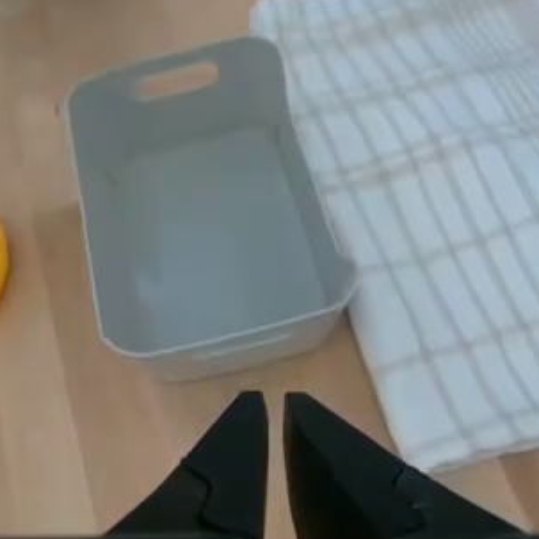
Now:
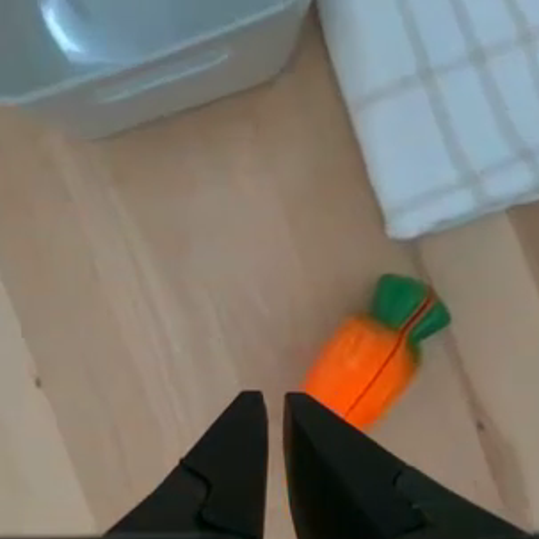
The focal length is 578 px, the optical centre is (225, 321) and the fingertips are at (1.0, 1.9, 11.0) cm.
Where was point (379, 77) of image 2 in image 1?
[393, 354]
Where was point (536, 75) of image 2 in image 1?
[507, 361]
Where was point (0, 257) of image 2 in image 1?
[89, 464]
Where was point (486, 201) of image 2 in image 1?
[479, 450]
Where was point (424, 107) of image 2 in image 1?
[427, 378]
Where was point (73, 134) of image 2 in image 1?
[164, 377]
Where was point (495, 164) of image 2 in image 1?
[483, 422]
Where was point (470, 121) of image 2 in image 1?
[462, 390]
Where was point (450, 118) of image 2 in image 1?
[447, 387]
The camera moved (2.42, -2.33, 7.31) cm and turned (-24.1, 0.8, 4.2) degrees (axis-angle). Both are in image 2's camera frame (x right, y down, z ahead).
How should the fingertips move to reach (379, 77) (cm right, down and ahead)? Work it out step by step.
In image 1: (393, 354)
Lens distortion: small, but the parallax is too slight for a reliable depth
Depth by eye ≈ 24.0 cm
Right of the camera = (x - centre x) * depth / focal length = (379 - 225) * 24.0 / 578 = 6.4 cm
Down from the camera = (y - centre y) * depth / focal length = (77 - 321) * 24.0 / 578 = -10.1 cm
From the fingertips = (right, down, depth) - fingertips = (6.4, -10.1, 24.0) - (1.0, 1.9, 11.0) = (5.4, -12.0, 13.0) cm
Between the fingers? no
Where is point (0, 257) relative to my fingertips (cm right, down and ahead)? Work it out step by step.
In image 1: (89, 464)
Lens distortion: small
Corrected for the turn = (89, 464) rotated by (24.1, -0.8, -4.2) degrees = (85, 227)
Disparity in x = 85 - 0 = 85 px
Pixels from centre = 85 - 225 = -140 px
Depth = (focal length * move right - pixels from centre * move ahead) / disparity = (578 * 2.42 - (-140) * 7.31) / 85 = (1398.76 - (-1023.4)) / 85 = 2422.16 / 85 = 28.5 cm
Right of the camera = (x - centre x) * depth / focal length = (0 - 225) * 28.5 / 578 = -11.1 cm
Down from the camera = (y - centre y) * depth / focal length = (257 - 321) * 28.5 / 578 = -3.2 cm
From the fingertips = (right, down, depth) - fingertips = (-11.1, -3.2, 28.5) - (1.0, 1.9, 11.0) = (-12.1, -5.1, 17.5) cm
Between the fingers? no
